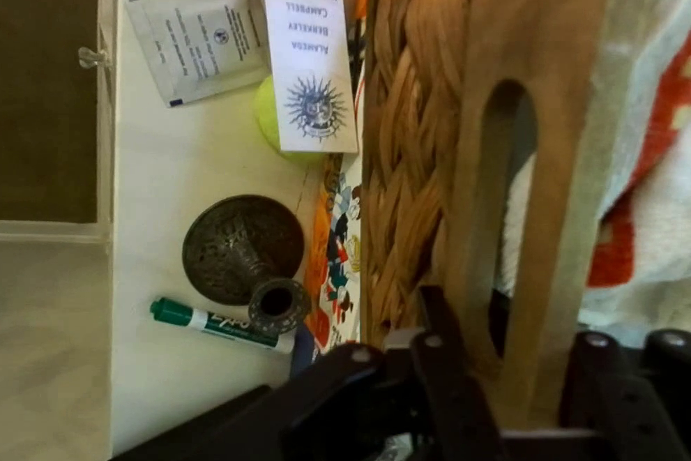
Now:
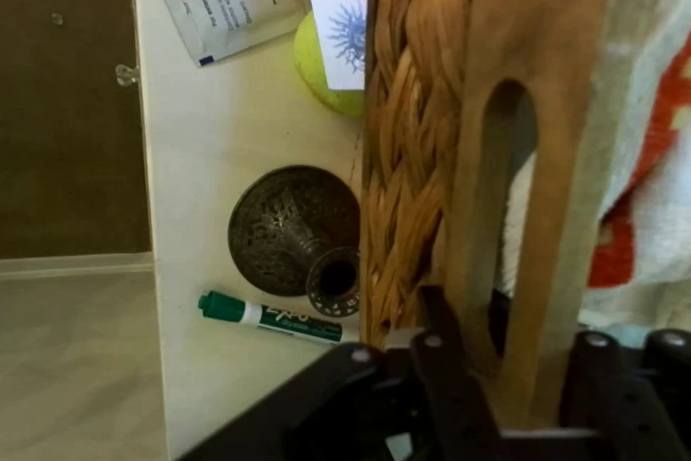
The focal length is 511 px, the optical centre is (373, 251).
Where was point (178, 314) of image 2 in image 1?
[130, 315]
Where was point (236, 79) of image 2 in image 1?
[202, 120]
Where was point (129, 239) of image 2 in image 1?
[75, 209]
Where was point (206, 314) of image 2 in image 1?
[156, 318]
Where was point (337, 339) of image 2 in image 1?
[273, 345]
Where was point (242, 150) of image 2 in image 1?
[201, 179]
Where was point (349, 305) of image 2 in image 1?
[284, 324]
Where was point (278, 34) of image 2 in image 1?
[242, 85]
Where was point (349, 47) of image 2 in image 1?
[302, 114]
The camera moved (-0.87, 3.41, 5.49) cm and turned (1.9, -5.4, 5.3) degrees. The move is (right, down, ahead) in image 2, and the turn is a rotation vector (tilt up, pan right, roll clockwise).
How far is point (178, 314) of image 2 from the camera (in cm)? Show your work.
Same point in image 1: (130, 315)
Lens distortion: small
With the camera's turn undone = (130, 315) rotated by (-1.9, 5.4, -5.3) degrees = (193, 349)
Shift in y = 349 − 314 = 35 px
Pixels from centre = 349 − 251 = 98 px
Depth = (focal length × move down − pixels from centre × move ahead) / shift = (511 × 3.41 − 98 × 5.49) / 35 = (1742.51 − 538.02) / 35 = 1204.49 / 35 = 34.4 cm
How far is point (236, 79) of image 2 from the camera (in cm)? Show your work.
Same point in image 1: (202, 120)
Lens distortion: small
With the camera's turn undone = (202, 120) rotated by (-1.9, 5.4, -5.3) degrees = (245, 155)
Shift in y = 155 − 79 = 76 px
Pixels from centre = 155 − 251 = -96 px
Depth = (focal length × move down − pixels from centre × move ahead) / shift = (511 × 3.41 − (-96) × 5.49) / 76 = (1742.51 − (-527.04)) / 76 = 2269.55 / 76 = 29.9 cm
